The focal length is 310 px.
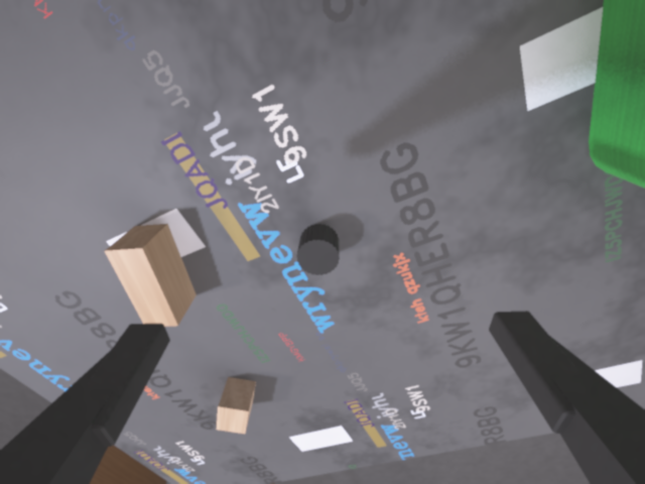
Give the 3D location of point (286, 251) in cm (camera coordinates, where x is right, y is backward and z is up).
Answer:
(-2.2, -18.7, -0.6)

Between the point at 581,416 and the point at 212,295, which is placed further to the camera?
the point at 212,295

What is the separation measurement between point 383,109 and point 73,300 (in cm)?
23.9

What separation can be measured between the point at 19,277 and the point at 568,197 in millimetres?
340

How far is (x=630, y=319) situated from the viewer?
0.670 feet

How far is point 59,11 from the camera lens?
12.9cm

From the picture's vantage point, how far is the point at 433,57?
5.24 inches

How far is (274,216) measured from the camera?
0.573ft

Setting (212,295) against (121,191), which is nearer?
(121,191)

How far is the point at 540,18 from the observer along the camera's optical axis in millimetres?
125

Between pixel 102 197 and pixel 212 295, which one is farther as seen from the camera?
pixel 212 295

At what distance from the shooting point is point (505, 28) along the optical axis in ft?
0.416

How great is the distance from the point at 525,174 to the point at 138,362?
18.4cm

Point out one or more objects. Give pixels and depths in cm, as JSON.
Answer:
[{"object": "block", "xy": [152, 273], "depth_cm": 16.4}, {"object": "cap", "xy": [318, 249], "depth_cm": 16.3}]

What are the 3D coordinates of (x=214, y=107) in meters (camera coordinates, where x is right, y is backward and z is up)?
(-0.052, -0.146, 0.064)

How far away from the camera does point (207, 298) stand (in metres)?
0.208

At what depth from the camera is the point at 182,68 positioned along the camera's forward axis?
5.45 inches

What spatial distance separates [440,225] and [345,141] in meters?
0.072
